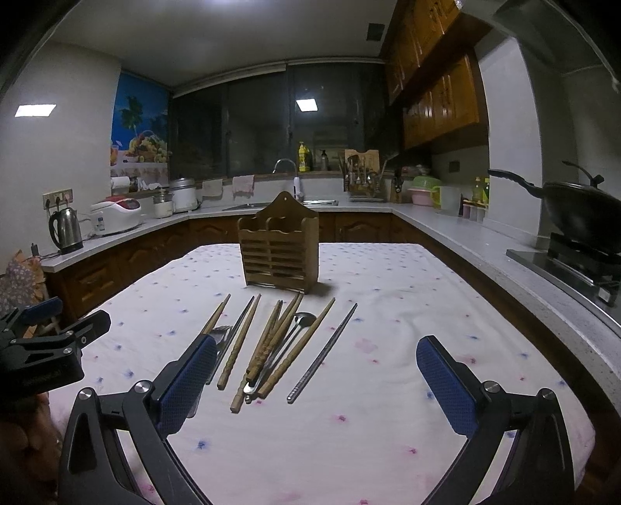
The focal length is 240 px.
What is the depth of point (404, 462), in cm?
13.3
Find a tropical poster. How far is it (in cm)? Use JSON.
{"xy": [139, 149], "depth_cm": 156.0}
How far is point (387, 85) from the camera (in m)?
1.661
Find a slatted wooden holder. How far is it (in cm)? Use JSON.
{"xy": [279, 241], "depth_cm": 42.5}
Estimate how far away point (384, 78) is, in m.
1.686
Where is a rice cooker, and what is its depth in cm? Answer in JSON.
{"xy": [117, 214], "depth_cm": 96.5}
